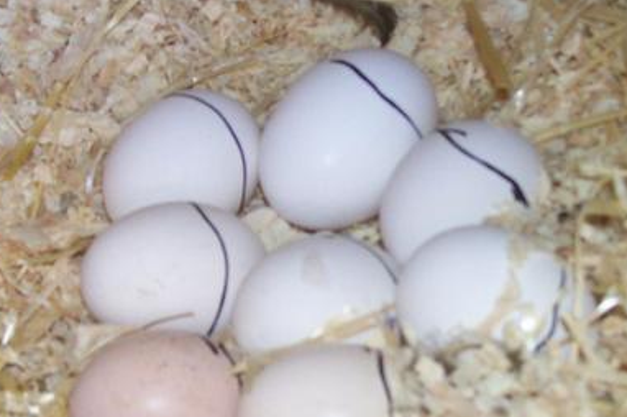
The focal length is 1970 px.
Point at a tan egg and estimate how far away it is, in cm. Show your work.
Position in the image: (155, 399)
Endpoints: (69, 414), (238, 383)
Span in the image = sqrt((238 - 69)**2 + (414 - 383)**2) = 172 px
Actual span ~ 5.0 cm
Depth = focal length * actual span / span in the image = 1970 * 5.0 / 172 = 57.3 cm
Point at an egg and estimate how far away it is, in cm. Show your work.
Position in the image: (485, 291)
Endpoints: (396, 289), (590, 297)
Span in the image = sqrt((590 - 396)**2 + (297 - 289)**2) = 194 px
Actual span ~ 5.6 cm
Depth = focal length * actual span / span in the image = 1970 * 5.6 / 194 = 56.9 cm
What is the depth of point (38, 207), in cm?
66.7
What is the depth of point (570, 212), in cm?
59.9
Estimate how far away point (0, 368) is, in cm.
62.1
